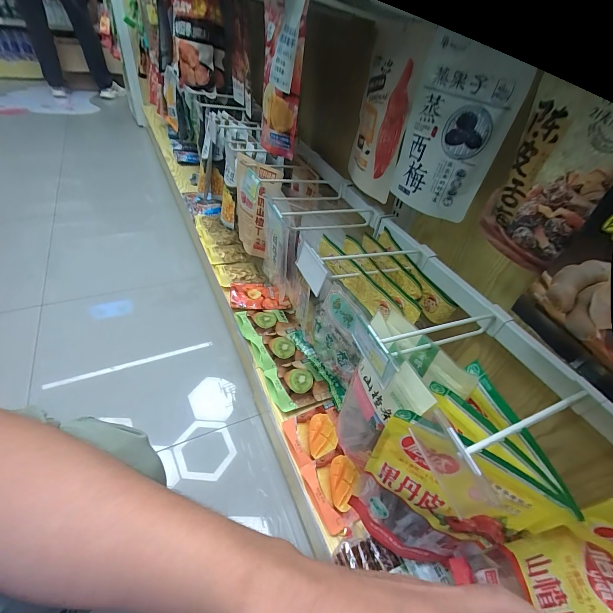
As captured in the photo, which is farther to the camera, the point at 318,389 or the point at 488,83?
the point at 318,389

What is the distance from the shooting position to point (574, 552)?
1.047 ft

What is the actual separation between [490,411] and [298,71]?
22.43 inches

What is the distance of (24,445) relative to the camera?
212 millimetres

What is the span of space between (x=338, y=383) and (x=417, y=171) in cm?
40.0

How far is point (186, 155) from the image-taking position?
1579 mm

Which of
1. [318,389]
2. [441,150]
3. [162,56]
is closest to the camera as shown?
[441,150]

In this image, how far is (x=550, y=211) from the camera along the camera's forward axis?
309mm

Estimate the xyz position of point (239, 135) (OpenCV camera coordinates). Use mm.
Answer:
(-185, -473, 892)

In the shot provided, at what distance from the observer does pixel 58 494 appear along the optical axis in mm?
198

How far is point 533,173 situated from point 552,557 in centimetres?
39.0

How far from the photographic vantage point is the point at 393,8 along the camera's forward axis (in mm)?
461

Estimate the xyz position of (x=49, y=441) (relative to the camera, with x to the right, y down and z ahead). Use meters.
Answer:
(-0.177, 0.093, 0.221)

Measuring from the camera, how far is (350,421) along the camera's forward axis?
1.618ft

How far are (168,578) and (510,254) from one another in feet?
1.387

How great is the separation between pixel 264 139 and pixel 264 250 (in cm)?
28.8

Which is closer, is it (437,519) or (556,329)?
(556,329)

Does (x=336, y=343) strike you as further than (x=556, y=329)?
Yes

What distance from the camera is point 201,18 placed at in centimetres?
93.5

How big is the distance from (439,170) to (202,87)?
37.27 inches

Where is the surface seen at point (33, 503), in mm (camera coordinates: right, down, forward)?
(-165, 119, 194)

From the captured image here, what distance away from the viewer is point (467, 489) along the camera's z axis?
0.340m

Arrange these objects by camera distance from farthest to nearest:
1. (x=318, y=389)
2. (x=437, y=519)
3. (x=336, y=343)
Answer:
1. (x=318, y=389)
2. (x=336, y=343)
3. (x=437, y=519)
